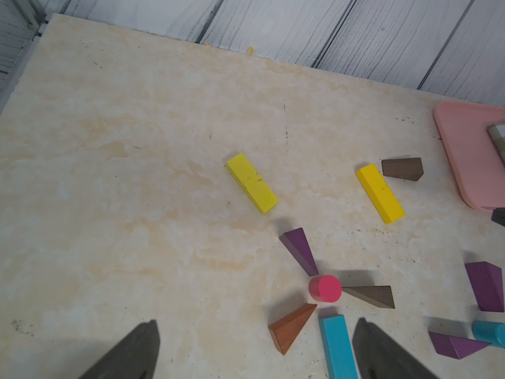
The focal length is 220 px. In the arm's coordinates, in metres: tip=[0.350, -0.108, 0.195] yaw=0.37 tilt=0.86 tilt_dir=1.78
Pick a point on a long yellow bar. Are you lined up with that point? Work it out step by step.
Long yellow bar: at (239, 165)
Where the gripper would land, going straight down: (222, 310)
Offset right in the image: about 0.016 m
Offset up in the image: about 0.177 m
Image right, in the arm's axes = (cos(yaw), sin(yaw)) = (cos(0.37), sin(0.37)) = (0.932, 0.362)
Image up, in the arm's axes = (-sin(yaw), cos(yaw)) = (-0.362, 0.932)
Move = offset right * image right + offset up * image up = 0.016 * (0.932, 0.362) + 0.177 * (-0.362, 0.932) = (-0.049, 0.171) m
Target = tip + move = (0.350, -0.108) + (-0.049, 0.171) = (0.301, 0.063) m
Distance to move = sqrt((-0.049)^2 + 0.171^2) = 0.178 m
Lined up (within 0.02 m)? 0.178 >= 0.02, so no
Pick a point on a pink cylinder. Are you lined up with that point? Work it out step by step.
Pink cylinder: at (326, 289)
Where the gripper would land, going straight down: (222, 310)
Offset right in the image: about 0.120 m
Offset up in the image: about 0.022 m
Image right, in the arm's axes = (cos(yaw), sin(yaw)) = (cos(0.37), sin(0.37)) = (0.932, 0.362)
Image up, in the arm's axes = (-sin(yaw), cos(yaw)) = (-0.362, 0.932)
Move = offset right * image right + offset up * image up = 0.120 * (0.932, 0.362) + 0.022 * (-0.362, 0.932) = (0.104, 0.064) m
Target = tip + move = (0.350, -0.108) + (0.104, 0.064) = (0.454, -0.044) m
Distance to move = sqrt(0.104^2 + 0.064^2) = 0.122 m
Lined up (within 0.02 m)? 0.122 >= 0.02, so no
